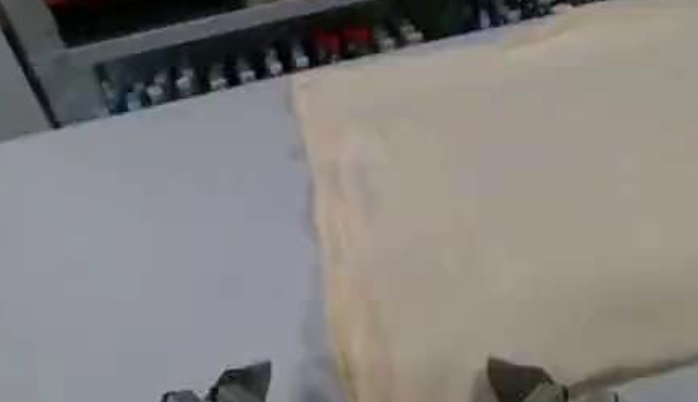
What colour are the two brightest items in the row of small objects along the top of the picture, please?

Bright red

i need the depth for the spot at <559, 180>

33.9 cm

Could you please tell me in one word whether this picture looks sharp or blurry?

Blurry

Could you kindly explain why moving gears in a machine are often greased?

Grease reduces friction and wear between the gear teeth.

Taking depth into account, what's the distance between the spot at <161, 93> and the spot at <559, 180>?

115.8 cm

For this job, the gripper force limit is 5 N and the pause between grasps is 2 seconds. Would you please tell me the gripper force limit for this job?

The gripper force limit is 5 N.

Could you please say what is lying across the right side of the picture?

It is a piece of cream-coloured fabric.

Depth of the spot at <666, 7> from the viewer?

56.5 cm

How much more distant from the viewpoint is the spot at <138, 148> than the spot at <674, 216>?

20.7 cm

